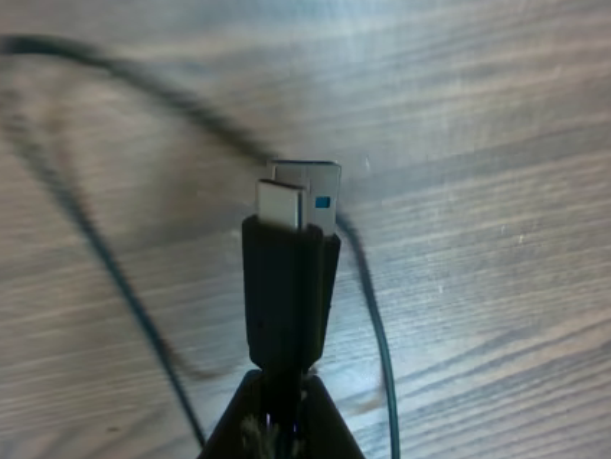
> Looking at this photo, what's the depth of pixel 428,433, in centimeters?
Roughly 24.6 cm
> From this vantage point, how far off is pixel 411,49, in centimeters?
Roughly 19.1 cm
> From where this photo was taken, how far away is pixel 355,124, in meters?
Roughly 0.198 m
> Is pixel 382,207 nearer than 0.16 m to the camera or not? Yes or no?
No
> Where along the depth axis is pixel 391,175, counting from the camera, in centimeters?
Roughly 20.5 cm
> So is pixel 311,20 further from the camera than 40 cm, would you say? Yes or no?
No
